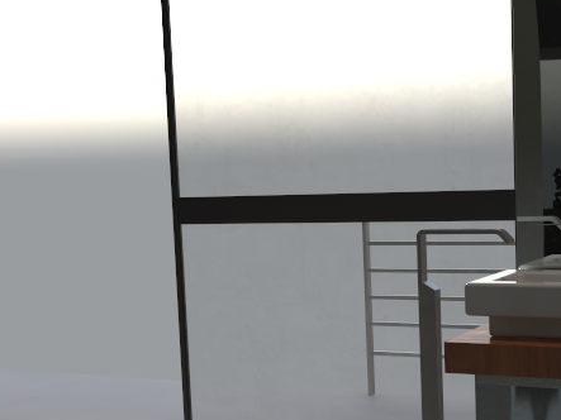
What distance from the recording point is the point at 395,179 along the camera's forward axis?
615 cm

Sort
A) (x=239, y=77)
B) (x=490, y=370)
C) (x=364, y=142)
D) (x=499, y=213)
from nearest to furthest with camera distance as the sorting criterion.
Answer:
(x=490, y=370) < (x=499, y=213) < (x=364, y=142) < (x=239, y=77)

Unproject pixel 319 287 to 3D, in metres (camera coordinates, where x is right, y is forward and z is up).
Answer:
(0.22, 6.31, -0.44)

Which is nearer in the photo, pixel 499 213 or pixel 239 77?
pixel 499 213

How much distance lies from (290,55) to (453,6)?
1046mm

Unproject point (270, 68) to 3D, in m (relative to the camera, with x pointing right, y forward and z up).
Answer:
(-0.06, 6.58, 0.81)

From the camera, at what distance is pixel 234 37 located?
22.0 ft

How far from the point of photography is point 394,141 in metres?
6.19

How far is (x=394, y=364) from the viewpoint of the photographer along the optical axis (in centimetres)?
599

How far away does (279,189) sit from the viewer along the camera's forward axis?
254 inches

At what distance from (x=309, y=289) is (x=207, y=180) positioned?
0.94 metres

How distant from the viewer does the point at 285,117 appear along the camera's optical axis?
6470 mm

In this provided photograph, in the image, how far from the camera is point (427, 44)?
236 inches

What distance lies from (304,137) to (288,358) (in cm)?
127

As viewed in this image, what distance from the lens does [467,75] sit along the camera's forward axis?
19.7ft

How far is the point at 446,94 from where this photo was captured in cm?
599

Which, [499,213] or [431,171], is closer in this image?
[499,213]

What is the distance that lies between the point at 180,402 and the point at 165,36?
7.70ft

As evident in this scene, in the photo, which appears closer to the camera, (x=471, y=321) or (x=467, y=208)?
(x=467, y=208)

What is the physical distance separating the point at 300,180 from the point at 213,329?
3.40 feet

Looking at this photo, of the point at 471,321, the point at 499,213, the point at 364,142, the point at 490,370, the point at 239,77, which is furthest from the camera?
the point at 239,77

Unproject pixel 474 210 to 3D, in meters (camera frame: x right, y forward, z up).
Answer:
(0.59, 3.41, 0.00)

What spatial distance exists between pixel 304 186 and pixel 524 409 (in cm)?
369
